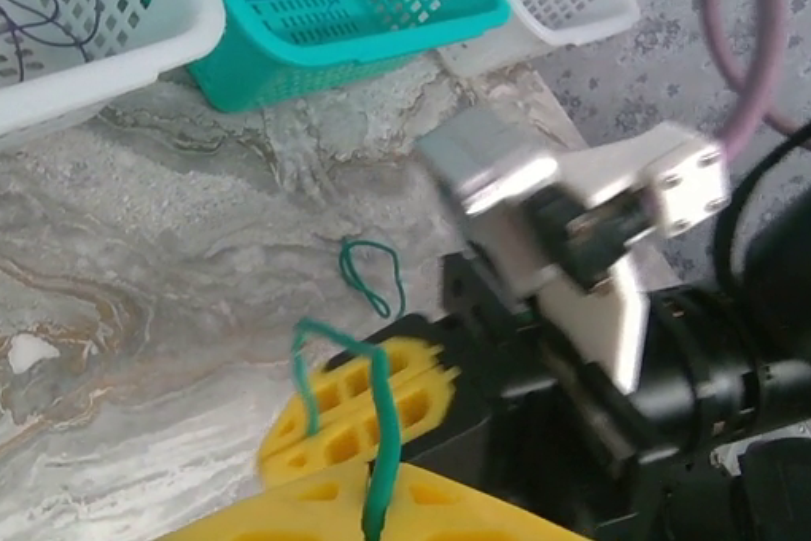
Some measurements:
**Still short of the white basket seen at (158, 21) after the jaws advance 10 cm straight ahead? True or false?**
true

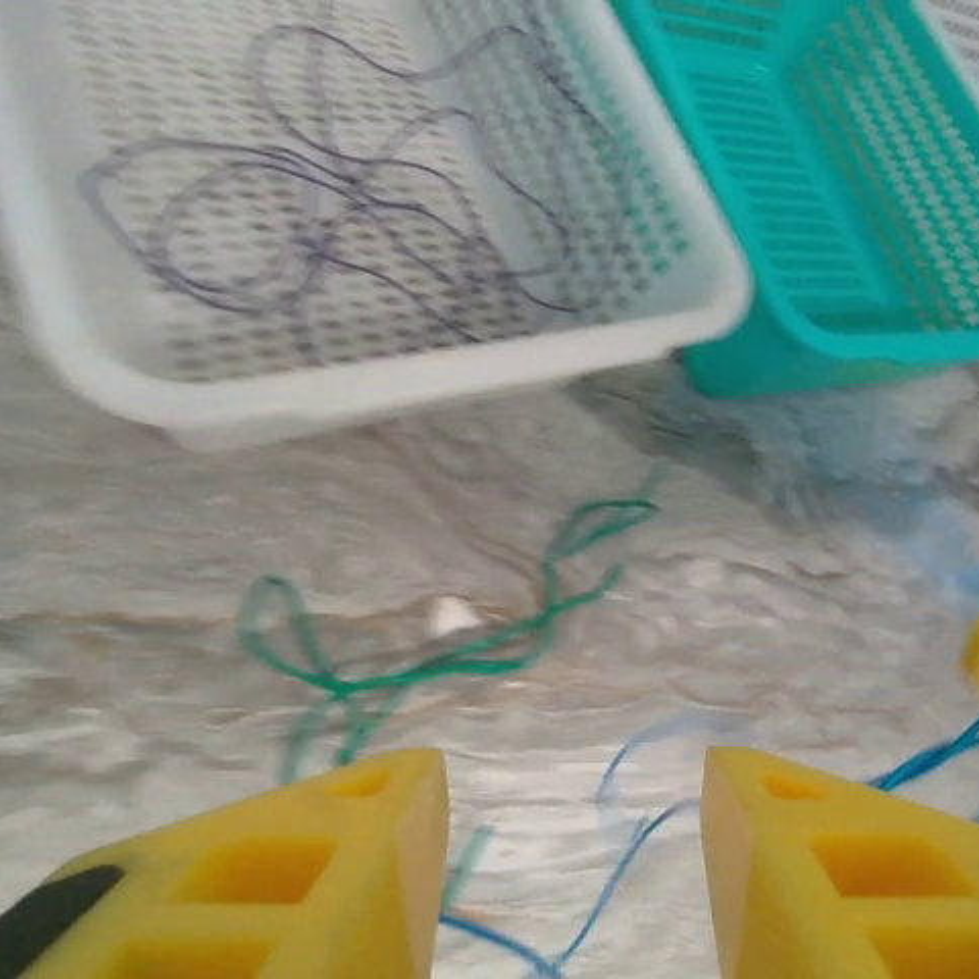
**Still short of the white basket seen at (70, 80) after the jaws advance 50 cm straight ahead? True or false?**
false

